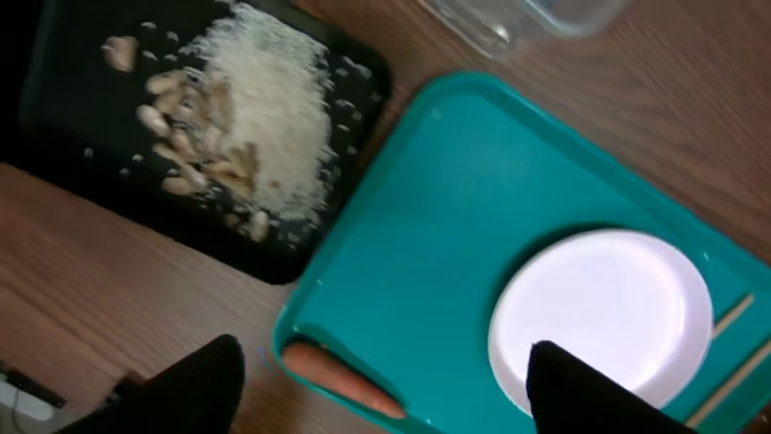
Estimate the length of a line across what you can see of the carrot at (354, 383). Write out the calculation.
Real span ≈ 12.5 cm
Endpoints: (283, 348), (403, 408)
Apparent span = √((403 − 283)² + (408 − 348)²) = 134 px
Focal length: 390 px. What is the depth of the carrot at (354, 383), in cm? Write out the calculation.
Distance from the camera = focal length × real span ÷ apparent span = 390 × 12.5 ÷ 134 = 36.4 cm
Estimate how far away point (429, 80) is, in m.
0.298
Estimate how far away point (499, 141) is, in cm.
30.7
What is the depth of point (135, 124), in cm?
30.3
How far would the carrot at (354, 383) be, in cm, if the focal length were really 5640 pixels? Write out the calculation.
Distance from the camera = focal length × real span ÷ apparent span = 5640 × 12.5 ÷ 134 = 526.1 cm
